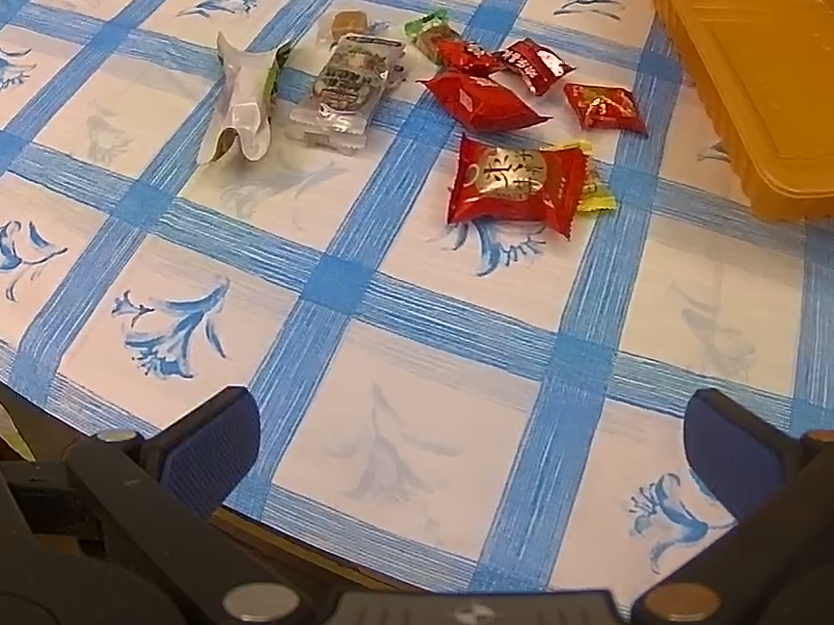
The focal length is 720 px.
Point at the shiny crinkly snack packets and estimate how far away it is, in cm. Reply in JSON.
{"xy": [493, 114], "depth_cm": 37.4}
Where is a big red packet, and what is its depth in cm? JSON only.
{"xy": [517, 191], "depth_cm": 34.5}
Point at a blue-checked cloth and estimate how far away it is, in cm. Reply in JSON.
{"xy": [396, 345], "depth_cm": 31.8}
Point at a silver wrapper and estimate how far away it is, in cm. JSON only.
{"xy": [247, 99], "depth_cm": 37.7}
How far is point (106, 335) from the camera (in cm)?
30.8
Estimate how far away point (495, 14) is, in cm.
47.4
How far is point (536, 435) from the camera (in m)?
0.295
